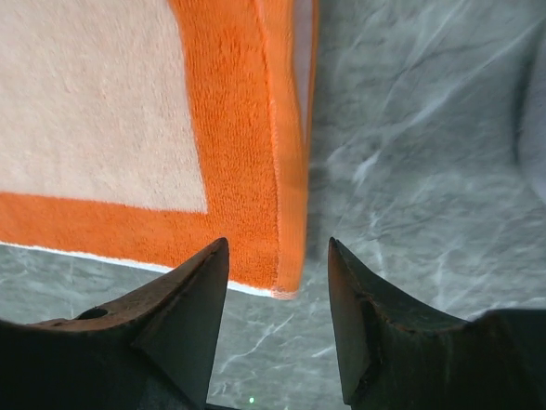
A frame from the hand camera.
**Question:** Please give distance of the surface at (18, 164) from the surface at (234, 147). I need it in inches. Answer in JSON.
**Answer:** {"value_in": 5.0}

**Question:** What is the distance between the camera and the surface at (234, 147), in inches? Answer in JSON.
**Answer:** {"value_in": 6.6}

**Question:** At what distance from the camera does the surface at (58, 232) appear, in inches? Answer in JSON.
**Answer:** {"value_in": 9.1}

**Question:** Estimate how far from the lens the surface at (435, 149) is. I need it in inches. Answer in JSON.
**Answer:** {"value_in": 6.3}

